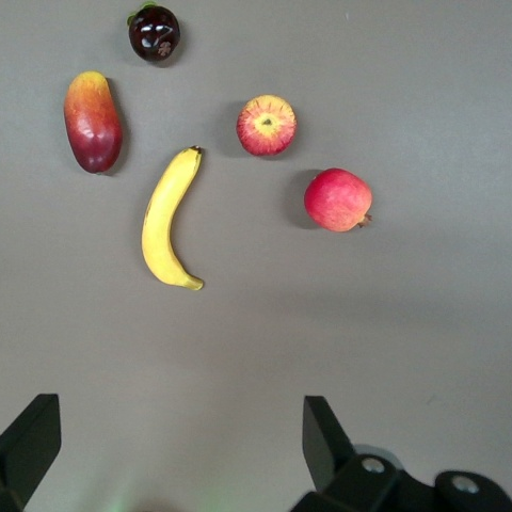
Where along the depth axis is the apple at (266,122), counting from the camera? Use millimetres. A rough figure will do. Answer in a sentence. -> The estimated depth of the apple at (266,122) from the camera is 480 millimeters.
I'd like the distance from the camera to the banana. Use millimetres. A rough figure will do. Answer in a sentence. -> From the lens, the banana is about 554 millimeters away.
Could you tell me the width of the apple at (266,122)? Use millimetres. A rough figure will do. Answer in a sentence. -> The real-world width of the apple at (266,122) is close to 68 millimeters.
